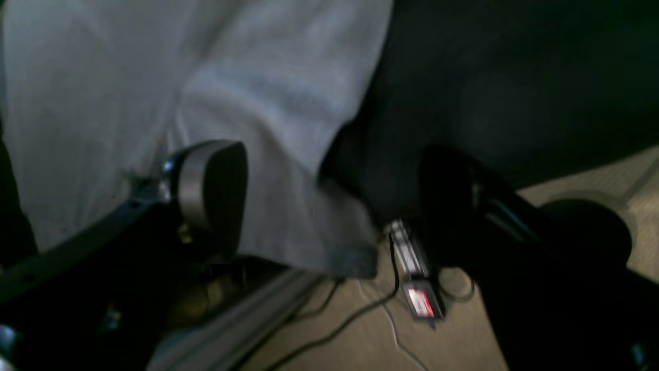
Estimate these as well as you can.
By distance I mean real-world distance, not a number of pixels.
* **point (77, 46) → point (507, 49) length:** 36.5 cm
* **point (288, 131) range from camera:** 12.5 cm
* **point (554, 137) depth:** 10.0 cm
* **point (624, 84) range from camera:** 8.8 cm
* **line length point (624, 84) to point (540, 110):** 2.3 cm
